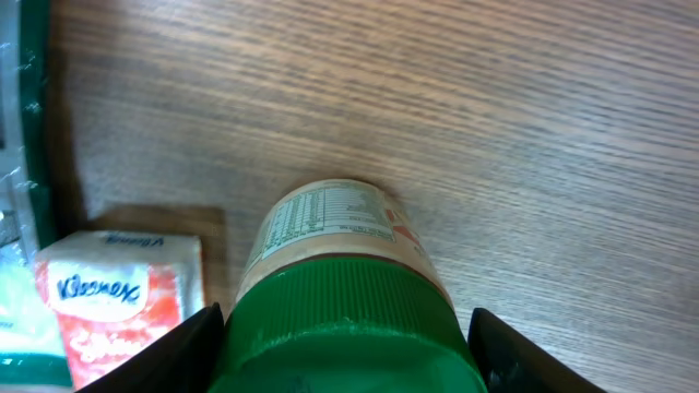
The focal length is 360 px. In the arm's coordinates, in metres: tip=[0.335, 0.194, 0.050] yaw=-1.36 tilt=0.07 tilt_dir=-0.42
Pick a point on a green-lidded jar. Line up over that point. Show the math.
Green-lidded jar: pixel (343, 323)
Going straight down, the gripper lands at: (340, 224)
Error right in the picture ≈ -0.001 m
Error up in the picture ≈ 0.022 m (as if seen from straight overhead; perspective puts the point's pixel below the landing spot)
Picture right, in the arm's axes = (cos(yaw), sin(yaw)) = (cos(-1.36), sin(-1.36)) = (0.209, -0.978)
Picture up, in the arm's axes = (-sin(yaw), cos(yaw)) = (0.978, 0.209)
Move = error right * picture right + error up * picture up = -0.001 * (0.209, -0.978) + 0.022 * (0.978, 0.209) = (0.021, 0.006) m
Target = tip + move = (0.335, 0.194) + (0.021, 0.006) = (0.356, 0.200) m
Distance to move = sqrt(0.021^2 + 0.006^2) = 0.022 m
Lined up to begin with (within 0.02 m)? 0.022 >= 0.02, so no
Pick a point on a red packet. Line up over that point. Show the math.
Red packet: pixel (120, 288)
Going straight down, the gripper lands at: (340, 224)
Error right in the picture ≈ -0.081 m
Error up in the picture ≈ -0.012 m
Picture right, in the arm's axes = (cos(yaw), sin(yaw)) = (cos(-1.36), sin(-1.36)) = (0.209, -0.978)
Picture up, in the arm's axes = (-sin(yaw), cos(yaw)) = (0.978, 0.209)
Move = error right * picture right + error up * picture up = -0.081 * (0.209, -0.978) + (-0.012) * (0.978, 0.209) = (-0.029, 0.077) m
Target = tip + move = (0.335, 0.194) + (-0.029, 0.077) = (0.306, 0.271) m
Distance to move = sqrt((-0.029)^2 + 0.077^2) = 0.082 m
Lined up to begin with (within 0.02 m)? 0.082 >= 0.02, so no
